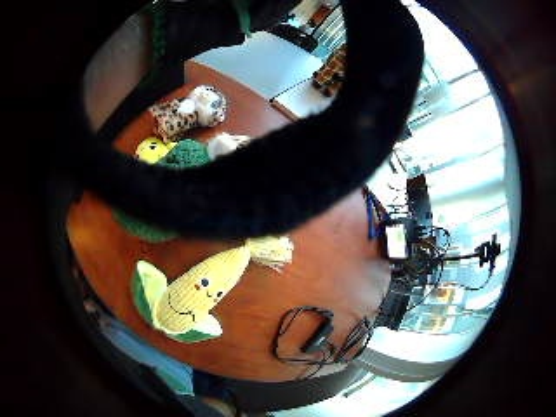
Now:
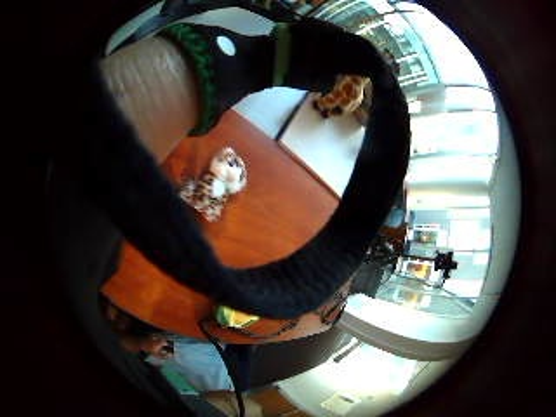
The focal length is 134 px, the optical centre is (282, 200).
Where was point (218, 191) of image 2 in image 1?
[185, 108]
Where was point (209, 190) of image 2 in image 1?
[176, 104]
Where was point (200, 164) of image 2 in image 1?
hidden
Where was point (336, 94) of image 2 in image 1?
[332, 67]
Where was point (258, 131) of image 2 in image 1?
[251, 92]
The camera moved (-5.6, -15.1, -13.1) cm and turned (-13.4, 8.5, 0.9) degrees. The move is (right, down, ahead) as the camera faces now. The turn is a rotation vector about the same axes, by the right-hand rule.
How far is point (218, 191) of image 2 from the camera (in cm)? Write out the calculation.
Same point in image 1: (185, 108)
Lens distortion: too large to triangulate
Estimated depth ≈ 21.8 cm
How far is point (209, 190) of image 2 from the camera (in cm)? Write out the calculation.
Same point in image 1: (176, 104)
Lens distortion: too large to triangulate
Estimated depth ≈ 20.7 cm
